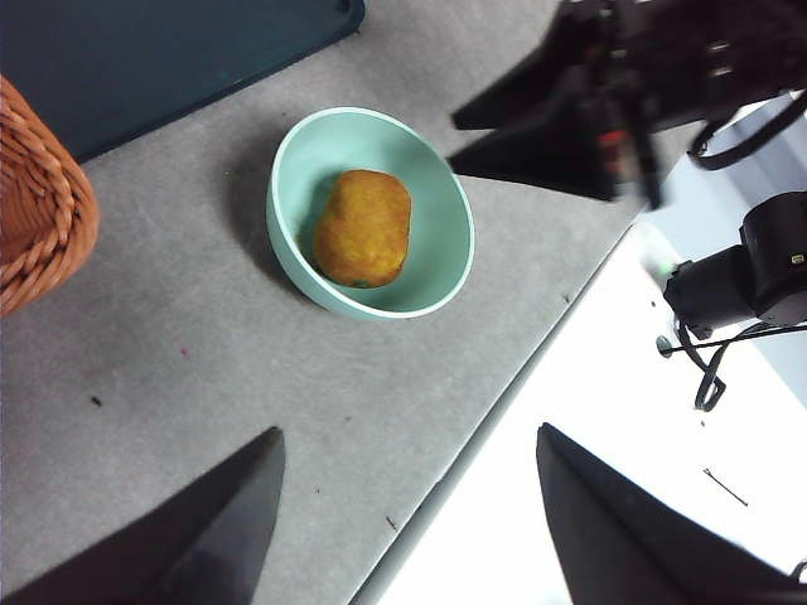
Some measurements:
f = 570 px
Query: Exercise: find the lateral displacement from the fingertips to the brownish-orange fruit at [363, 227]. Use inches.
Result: left by 1.1in
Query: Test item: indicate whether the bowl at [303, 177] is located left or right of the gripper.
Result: left
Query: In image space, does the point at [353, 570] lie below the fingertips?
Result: yes
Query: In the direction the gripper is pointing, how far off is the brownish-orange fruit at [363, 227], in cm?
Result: about 19.7cm
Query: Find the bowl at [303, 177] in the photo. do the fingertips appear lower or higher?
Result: lower
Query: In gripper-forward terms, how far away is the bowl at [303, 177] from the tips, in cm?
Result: about 23.1cm
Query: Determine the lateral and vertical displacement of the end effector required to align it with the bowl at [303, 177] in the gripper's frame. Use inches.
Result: left by 2.5in, up by 0.9in
